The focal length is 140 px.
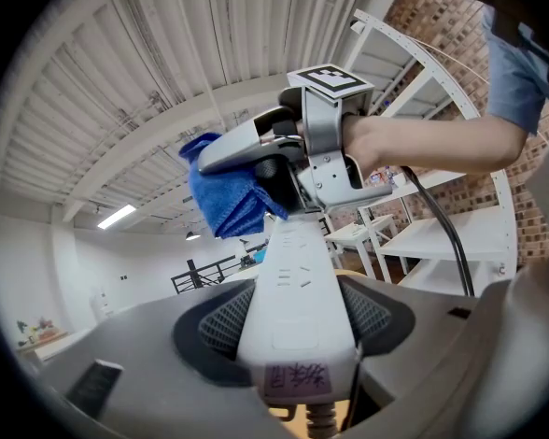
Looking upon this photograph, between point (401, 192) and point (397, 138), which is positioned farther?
point (401, 192)

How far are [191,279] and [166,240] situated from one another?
208.5cm

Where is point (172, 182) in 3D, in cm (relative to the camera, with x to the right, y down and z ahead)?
(-234.3, -79.8, 282.9)

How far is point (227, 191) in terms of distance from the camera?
11.7cm

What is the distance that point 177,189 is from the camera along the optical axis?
3039 millimetres

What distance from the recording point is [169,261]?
429.9 centimetres

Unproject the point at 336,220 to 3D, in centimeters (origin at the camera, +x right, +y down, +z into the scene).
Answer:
(147.8, 4.5, 316.7)

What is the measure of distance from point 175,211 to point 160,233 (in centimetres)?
115.4

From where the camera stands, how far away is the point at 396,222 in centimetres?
143.9

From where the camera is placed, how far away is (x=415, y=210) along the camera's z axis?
1079 millimetres

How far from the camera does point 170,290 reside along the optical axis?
385.6 centimetres

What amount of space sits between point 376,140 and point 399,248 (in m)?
1.153

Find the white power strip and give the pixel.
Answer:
(297, 263)

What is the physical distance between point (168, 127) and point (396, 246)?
8.499 ft

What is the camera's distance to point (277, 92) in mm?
1316

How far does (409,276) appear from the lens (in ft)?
3.248

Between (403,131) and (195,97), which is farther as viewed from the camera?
(195,97)

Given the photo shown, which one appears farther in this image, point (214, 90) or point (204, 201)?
point (214, 90)
